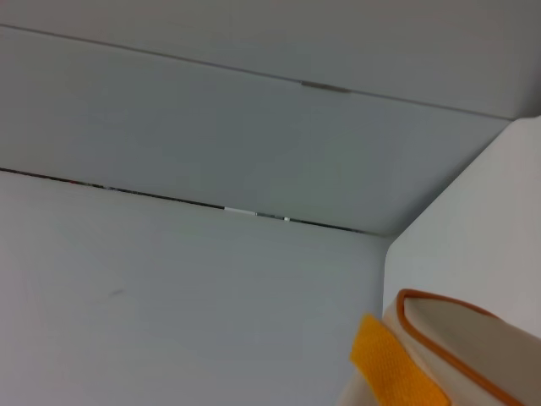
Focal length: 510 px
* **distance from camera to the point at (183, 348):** 81 centimeters.
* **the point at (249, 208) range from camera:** 87 centimeters.
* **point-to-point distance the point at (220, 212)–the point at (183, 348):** 23 centimeters.
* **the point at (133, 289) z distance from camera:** 83 centimeters.
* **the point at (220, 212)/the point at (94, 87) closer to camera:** The point at (94, 87).
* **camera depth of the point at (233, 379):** 81 centimeters.
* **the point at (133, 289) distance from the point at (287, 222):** 28 centimeters.
